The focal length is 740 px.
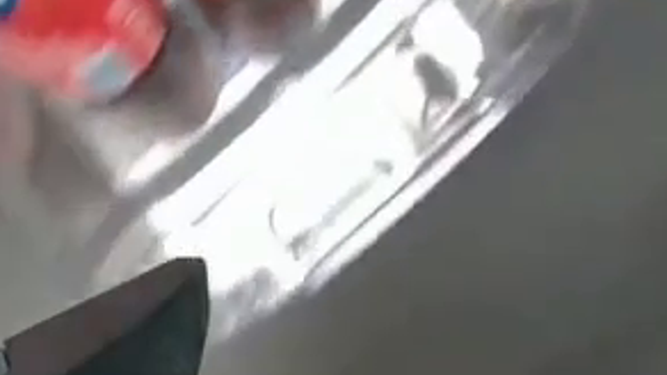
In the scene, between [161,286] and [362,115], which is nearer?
[161,286]

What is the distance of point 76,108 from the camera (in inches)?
12.47

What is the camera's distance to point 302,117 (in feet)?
1.026

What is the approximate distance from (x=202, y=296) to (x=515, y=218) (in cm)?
22.1

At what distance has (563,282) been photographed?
304 millimetres

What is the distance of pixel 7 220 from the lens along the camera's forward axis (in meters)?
0.316

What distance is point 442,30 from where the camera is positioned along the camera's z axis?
31.3 centimetres

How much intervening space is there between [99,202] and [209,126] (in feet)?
0.180

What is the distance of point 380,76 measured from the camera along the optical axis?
1.026 ft

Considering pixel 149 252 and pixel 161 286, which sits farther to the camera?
pixel 149 252

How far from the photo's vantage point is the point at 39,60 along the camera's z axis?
0.237 metres

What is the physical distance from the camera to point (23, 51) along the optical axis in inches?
8.96

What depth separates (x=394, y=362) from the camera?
11.98 inches

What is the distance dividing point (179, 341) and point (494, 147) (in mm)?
234

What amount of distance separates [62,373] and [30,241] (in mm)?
264

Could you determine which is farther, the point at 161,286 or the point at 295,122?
the point at 295,122

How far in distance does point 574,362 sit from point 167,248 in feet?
0.571

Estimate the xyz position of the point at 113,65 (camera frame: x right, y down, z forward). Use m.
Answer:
(-0.079, -0.044, 0.271)

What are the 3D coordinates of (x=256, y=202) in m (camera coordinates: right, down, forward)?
(-0.031, 0.006, 0.311)

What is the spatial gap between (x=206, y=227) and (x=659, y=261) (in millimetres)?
190

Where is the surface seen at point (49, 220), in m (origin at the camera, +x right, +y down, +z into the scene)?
(-0.117, 0.014, 0.315)
